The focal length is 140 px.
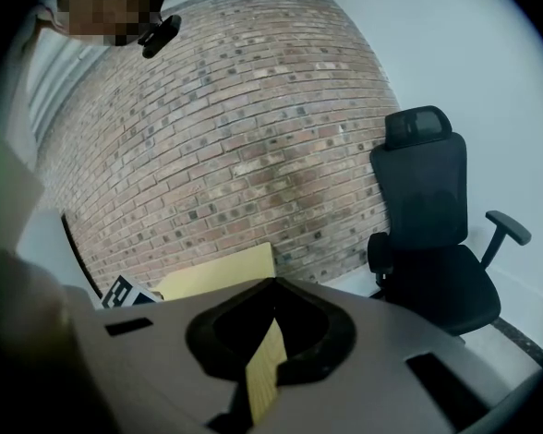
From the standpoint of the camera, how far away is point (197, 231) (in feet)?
2.071

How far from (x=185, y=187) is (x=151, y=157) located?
0.242 m

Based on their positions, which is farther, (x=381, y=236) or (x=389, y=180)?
(x=389, y=180)

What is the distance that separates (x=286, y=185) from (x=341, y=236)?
40.7cm

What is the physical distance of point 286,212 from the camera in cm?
64.3

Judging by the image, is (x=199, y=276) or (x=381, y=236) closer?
(x=381, y=236)

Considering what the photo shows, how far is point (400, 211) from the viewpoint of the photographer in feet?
1.780

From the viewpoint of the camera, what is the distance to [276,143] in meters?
0.560

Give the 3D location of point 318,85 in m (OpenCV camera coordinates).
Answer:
(0.225, -0.638, 0.491)

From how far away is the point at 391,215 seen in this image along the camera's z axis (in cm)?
57.6

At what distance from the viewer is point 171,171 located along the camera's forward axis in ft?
1.796

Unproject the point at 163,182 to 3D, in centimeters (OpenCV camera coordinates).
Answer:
(-51.4, -15.8, 55.7)

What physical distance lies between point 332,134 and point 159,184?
0.869 metres

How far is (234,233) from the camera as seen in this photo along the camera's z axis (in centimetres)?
64.7

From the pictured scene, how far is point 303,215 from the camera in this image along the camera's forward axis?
0.652m

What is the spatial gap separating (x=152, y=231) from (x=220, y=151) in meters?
0.547

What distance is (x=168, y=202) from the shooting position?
0.583m

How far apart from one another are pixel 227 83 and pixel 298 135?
0.417 meters

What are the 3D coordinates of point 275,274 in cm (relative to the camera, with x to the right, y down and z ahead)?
(1.3, 18.4, 42.8)

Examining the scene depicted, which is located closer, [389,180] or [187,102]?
[187,102]

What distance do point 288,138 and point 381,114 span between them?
604 mm
